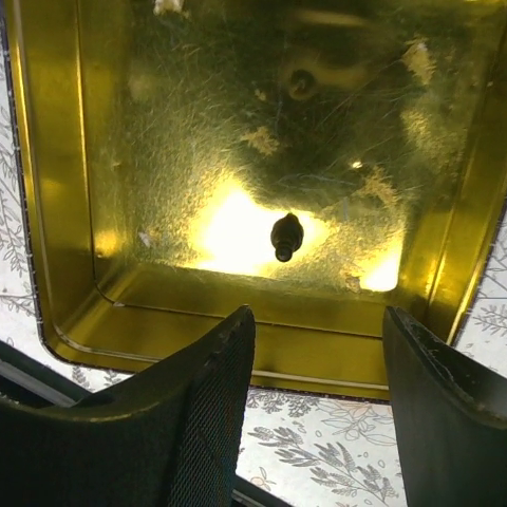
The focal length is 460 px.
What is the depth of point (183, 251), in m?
0.224
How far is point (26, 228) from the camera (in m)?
0.164
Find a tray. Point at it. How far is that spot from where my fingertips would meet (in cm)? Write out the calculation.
Where the fingertips would meet: pixel (319, 315), depth ≈ 14.9 cm
Tray: pixel (223, 115), depth ≈ 19.6 cm
Forward = object depth − fingertip depth = 19.6 − 14.9 = 4.7 cm
Right of the fingertips ≈ -4.2 cm
Down from the fingertips ≈ -8.0 cm
Distance = √(forward² + right² + down²) = √(4.7² + (-4.2)² + (-8.0)²) = 10.2 cm
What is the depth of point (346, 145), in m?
0.201
